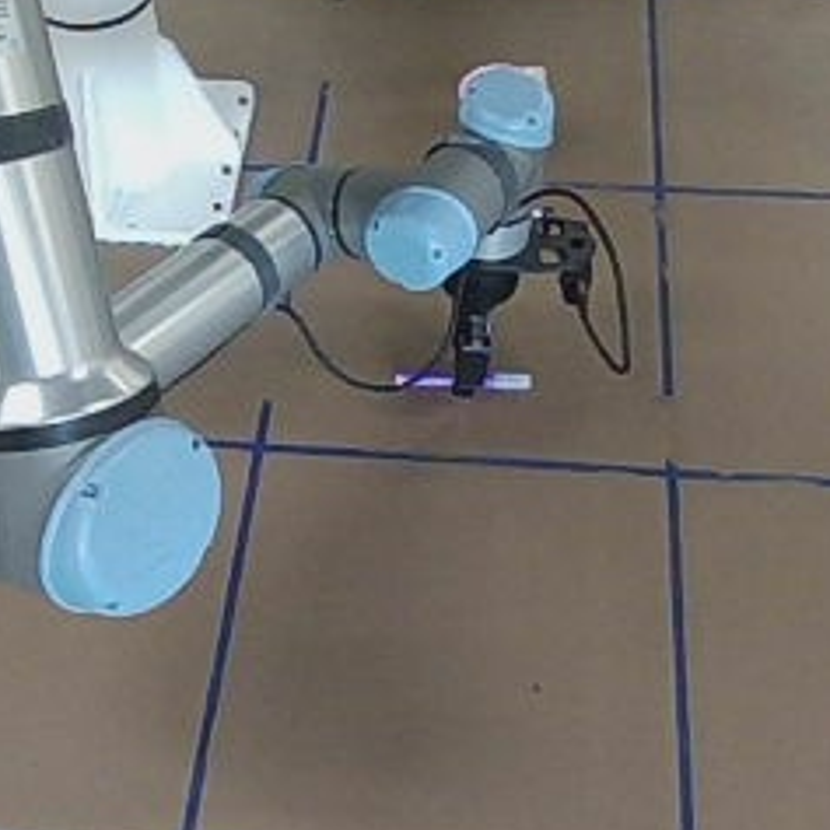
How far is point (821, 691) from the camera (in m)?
1.107
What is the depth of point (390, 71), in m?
1.587
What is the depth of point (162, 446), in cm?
72.1
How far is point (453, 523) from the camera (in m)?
1.203
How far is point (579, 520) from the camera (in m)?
1.205
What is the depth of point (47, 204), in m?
0.675
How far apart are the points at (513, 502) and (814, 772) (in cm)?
36.0
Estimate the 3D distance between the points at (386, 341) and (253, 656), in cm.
38.2
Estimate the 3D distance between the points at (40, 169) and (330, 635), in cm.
56.4
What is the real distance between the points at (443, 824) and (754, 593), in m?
0.355
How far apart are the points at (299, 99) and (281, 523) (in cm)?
61.4
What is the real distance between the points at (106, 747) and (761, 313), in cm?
78.9
